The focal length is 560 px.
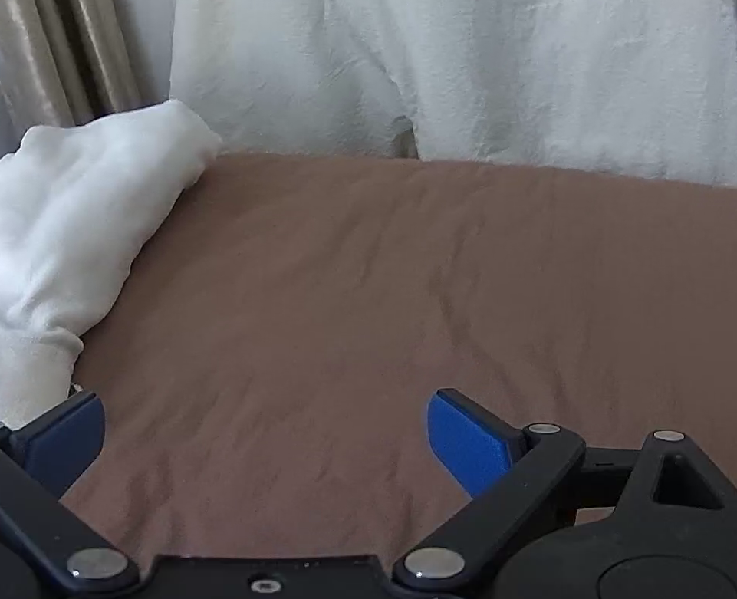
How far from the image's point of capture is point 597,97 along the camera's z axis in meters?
0.649

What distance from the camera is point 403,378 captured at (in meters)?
0.363

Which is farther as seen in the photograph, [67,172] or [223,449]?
[67,172]

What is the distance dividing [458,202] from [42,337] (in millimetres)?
351

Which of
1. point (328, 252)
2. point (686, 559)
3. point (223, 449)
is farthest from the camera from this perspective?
point (328, 252)

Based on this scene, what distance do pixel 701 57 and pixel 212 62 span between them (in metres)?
0.685

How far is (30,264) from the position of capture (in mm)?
404

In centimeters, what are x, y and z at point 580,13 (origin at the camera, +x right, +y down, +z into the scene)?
(26.5, -32.7, 60.5)

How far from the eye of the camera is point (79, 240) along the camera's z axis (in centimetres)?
42.3

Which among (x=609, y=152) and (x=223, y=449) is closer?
(x=223, y=449)

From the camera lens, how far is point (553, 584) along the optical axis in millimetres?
58

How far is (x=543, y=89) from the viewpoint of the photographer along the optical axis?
2.185 feet

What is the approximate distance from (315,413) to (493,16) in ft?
1.727

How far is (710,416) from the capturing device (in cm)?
30.8

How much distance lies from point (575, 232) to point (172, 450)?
34.0 cm

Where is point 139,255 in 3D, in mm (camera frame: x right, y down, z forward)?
(-200, -38, 488)

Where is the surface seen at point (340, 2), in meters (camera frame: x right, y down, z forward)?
(-0.025, -0.375, 0.679)

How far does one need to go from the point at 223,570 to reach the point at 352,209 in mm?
465

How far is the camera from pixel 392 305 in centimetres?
41.6

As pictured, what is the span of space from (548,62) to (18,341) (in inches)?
24.95

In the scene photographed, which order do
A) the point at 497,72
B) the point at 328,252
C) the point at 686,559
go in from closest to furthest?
the point at 686,559 < the point at 328,252 < the point at 497,72

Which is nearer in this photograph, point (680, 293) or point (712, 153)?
point (680, 293)

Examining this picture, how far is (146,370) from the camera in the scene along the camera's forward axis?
38.4 cm
